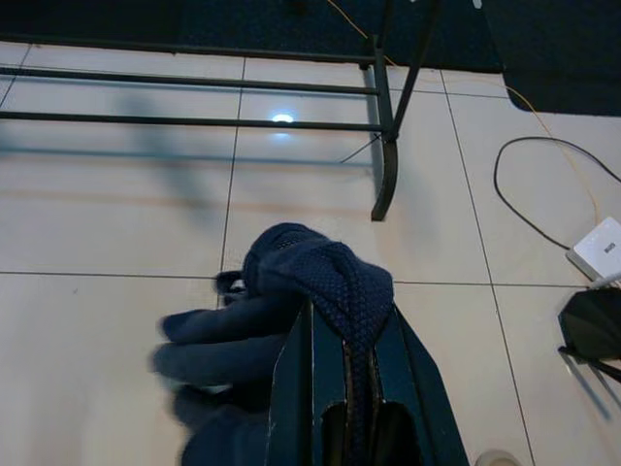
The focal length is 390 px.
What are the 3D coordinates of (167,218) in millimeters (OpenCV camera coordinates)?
(-312, -20, 837)

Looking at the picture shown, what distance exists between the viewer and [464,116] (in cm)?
105.9

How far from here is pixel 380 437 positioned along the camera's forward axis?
7.1cm

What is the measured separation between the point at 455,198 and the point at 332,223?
1.018 ft

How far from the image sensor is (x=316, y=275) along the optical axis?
0.09m

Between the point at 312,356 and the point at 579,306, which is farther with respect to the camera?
the point at 579,306

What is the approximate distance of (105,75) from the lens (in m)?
0.86

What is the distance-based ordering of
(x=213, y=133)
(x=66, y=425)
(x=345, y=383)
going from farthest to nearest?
1. (x=213, y=133)
2. (x=66, y=425)
3. (x=345, y=383)

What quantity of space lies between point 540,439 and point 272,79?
1008 mm

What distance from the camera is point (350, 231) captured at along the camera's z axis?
86.2cm

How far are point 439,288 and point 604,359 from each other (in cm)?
34.1

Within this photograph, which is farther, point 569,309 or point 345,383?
point 569,309

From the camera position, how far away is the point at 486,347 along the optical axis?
0.78 metres

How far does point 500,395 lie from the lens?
73.4cm

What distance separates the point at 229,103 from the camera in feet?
3.29

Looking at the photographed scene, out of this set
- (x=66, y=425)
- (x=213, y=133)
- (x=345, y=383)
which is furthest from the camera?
(x=213, y=133)

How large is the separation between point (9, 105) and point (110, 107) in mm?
231

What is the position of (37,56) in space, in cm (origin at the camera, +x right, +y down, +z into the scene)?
(-72.2, -44.9, 101.8)

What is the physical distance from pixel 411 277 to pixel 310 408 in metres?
0.79

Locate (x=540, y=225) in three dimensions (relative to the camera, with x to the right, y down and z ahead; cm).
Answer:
(53.8, -0.6, 91.9)

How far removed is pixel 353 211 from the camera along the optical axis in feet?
2.91

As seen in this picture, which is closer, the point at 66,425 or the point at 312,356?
the point at 312,356

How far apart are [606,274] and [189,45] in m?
1.17
